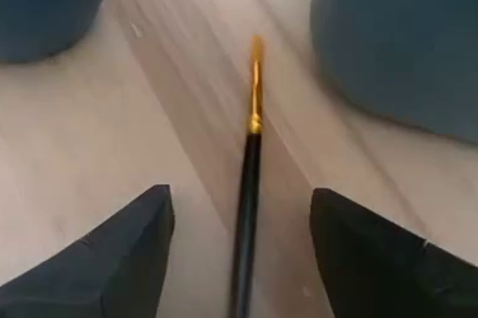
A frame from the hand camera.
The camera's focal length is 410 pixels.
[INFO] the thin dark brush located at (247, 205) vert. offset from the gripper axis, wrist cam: 6 millimetres up.
